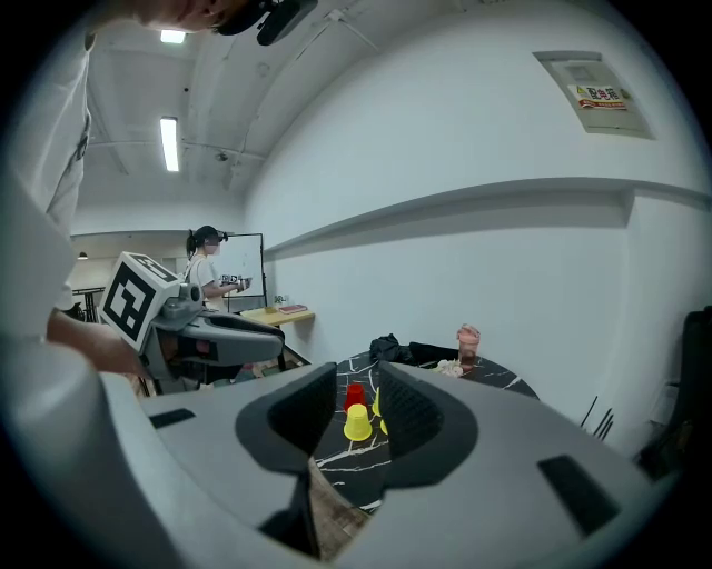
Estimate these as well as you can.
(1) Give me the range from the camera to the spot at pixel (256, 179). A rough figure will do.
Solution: 108 inches
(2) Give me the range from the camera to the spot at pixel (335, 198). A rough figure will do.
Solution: 45 inches
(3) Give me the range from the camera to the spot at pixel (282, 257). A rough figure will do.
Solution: 86 inches
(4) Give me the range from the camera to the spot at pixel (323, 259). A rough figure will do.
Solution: 60 inches
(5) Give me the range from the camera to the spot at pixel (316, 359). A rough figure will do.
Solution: 67 inches
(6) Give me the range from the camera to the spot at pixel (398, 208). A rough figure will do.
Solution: 34 inches
